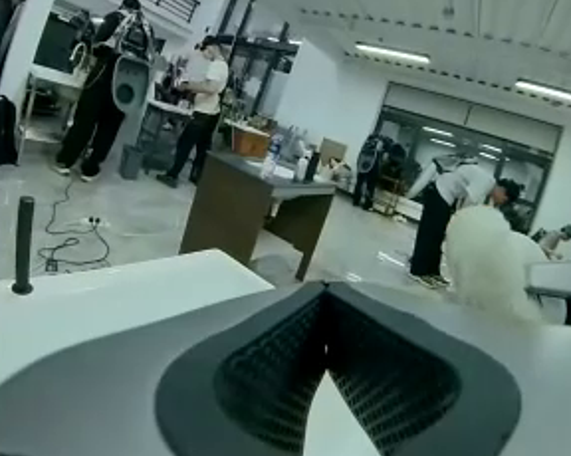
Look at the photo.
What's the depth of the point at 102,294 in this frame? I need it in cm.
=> About 63.4 cm.
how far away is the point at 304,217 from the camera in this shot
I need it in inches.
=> About 82.0 in.
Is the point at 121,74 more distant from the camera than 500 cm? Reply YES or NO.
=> NO.
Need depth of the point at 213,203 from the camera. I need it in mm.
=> About 1546 mm.
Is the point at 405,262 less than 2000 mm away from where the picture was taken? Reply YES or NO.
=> NO.
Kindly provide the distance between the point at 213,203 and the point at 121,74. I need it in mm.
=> About 1431 mm.
